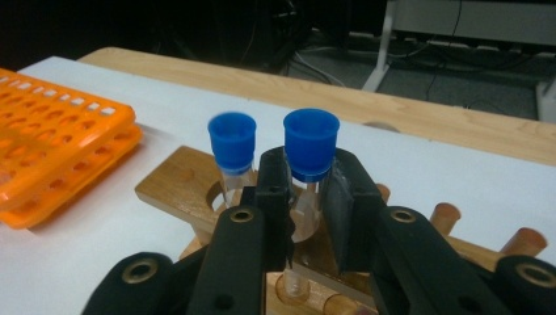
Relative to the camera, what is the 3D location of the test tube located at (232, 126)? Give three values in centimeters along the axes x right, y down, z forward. (-1.5, -1.0, 9.8)
